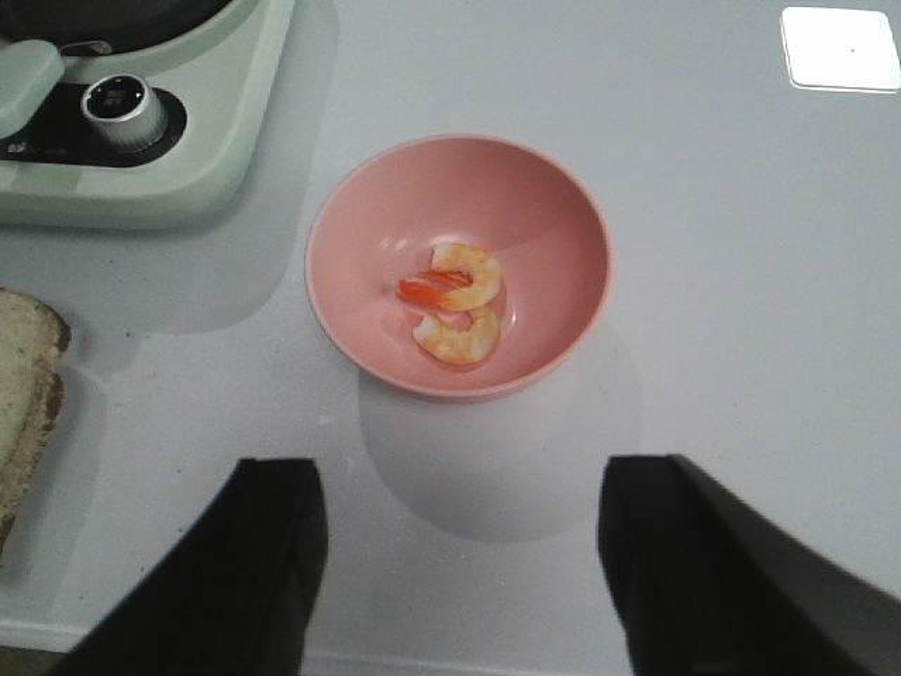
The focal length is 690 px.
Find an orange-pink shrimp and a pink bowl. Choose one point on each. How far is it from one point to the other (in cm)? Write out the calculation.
Orange-pink shrimp: at (468, 268), depth ~ 35.1 cm
Pink bowl: at (483, 190), depth ~ 34.8 cm
Difference in the image plane ~ 3.9 cm
Depth difference = 35.1 - 34.8 = 0.3 cm
Distance = sqrt(difference in the image plane**2 + depth difference**2) = sqrt(3.9**2 + 0.3**2) = 3.9 cm
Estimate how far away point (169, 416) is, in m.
0.34
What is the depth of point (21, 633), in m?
0.29
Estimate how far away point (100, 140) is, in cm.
33.5
